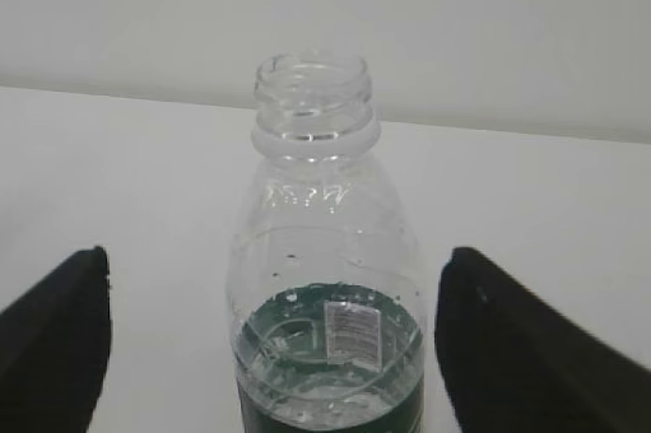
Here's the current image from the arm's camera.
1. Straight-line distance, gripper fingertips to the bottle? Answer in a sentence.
Right now, the bottle is 7.2 cm from the gripper tips.
